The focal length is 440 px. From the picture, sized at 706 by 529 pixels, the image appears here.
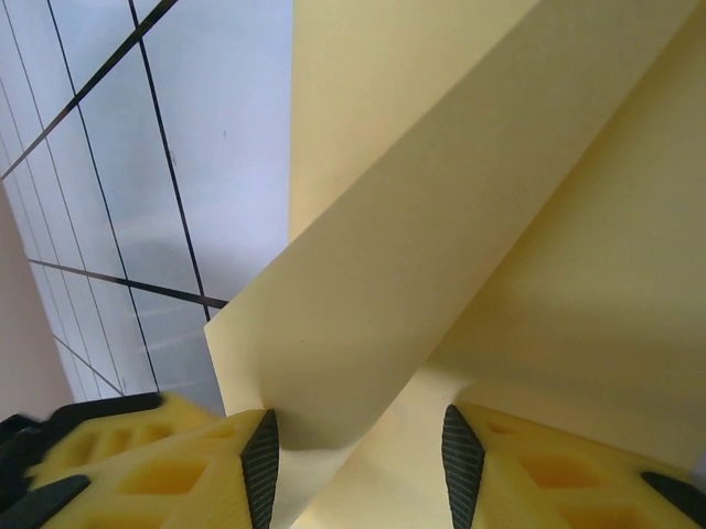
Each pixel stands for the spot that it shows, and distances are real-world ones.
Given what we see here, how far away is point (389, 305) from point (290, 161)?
0.162 feet

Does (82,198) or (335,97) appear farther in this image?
(82,198)

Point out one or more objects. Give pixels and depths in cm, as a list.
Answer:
- paper (441, 220): 7.5 cm

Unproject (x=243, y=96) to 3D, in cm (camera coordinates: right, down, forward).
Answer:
(-3.0, -4.7, 11.8)

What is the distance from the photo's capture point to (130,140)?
0.186 metres

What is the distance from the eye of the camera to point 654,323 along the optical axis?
62 millimetres

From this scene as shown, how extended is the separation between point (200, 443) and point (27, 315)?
0.637 metres

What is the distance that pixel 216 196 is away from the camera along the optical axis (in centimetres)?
14.4

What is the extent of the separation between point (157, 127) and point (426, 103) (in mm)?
124

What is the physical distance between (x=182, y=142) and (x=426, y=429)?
0.123m

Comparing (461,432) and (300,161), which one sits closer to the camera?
(461,432)

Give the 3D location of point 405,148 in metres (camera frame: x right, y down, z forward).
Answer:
(0.009, -0.021, 0.074)

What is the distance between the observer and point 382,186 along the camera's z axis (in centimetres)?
7.7

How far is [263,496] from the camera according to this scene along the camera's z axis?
88 millimetres

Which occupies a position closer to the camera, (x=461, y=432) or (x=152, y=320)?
(x=461, y=432)

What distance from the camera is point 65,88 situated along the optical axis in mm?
234

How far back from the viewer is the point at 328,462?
110 millimetres

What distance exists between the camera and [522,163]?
0.067 meters
